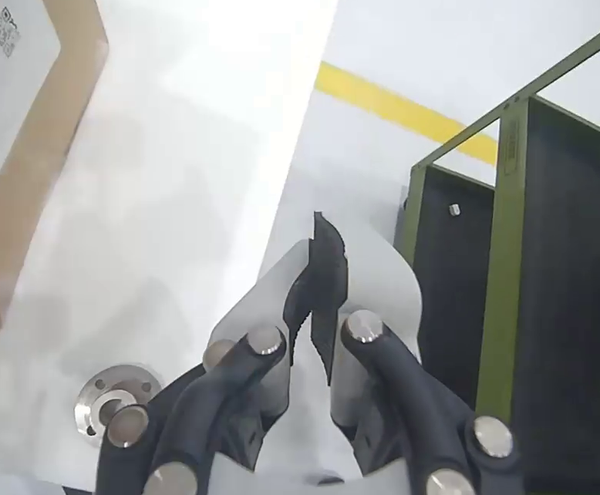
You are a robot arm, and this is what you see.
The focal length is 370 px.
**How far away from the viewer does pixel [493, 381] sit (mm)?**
534 millimetres

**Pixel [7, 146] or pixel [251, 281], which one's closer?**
Pixel [7, 146]

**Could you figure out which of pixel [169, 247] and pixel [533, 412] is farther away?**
Pixel [533, 412]

